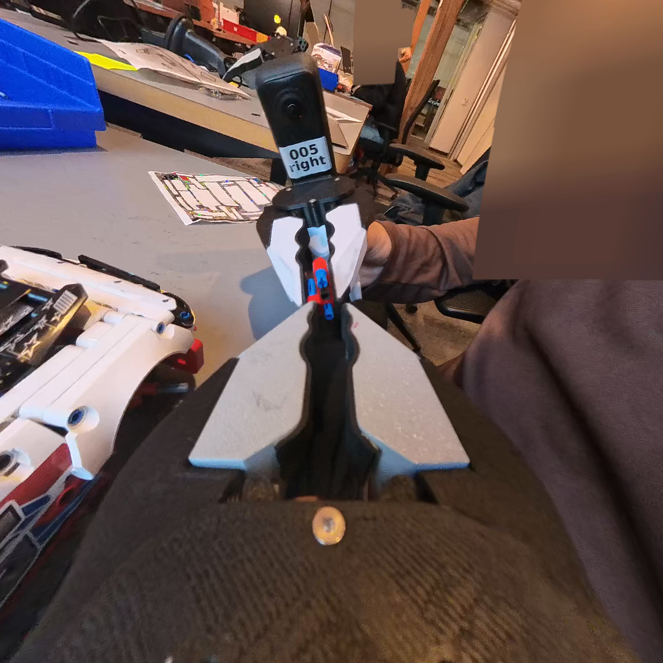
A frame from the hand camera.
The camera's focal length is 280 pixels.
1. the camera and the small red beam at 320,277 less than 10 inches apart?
yes
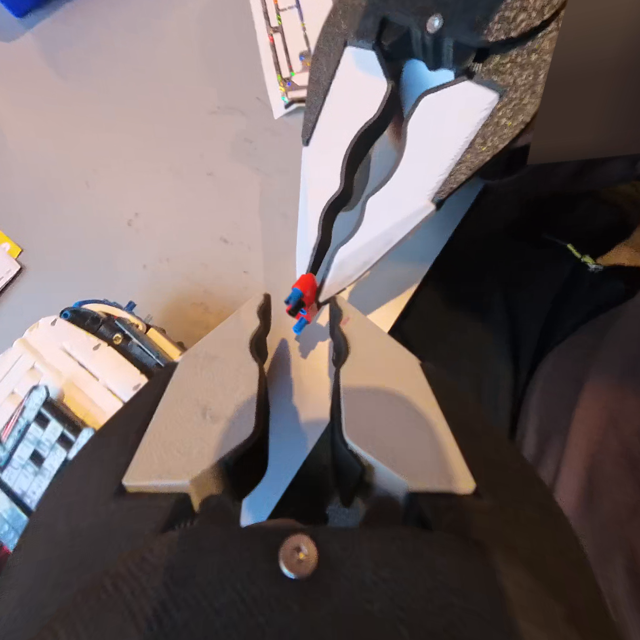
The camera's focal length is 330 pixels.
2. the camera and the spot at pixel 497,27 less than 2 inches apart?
no
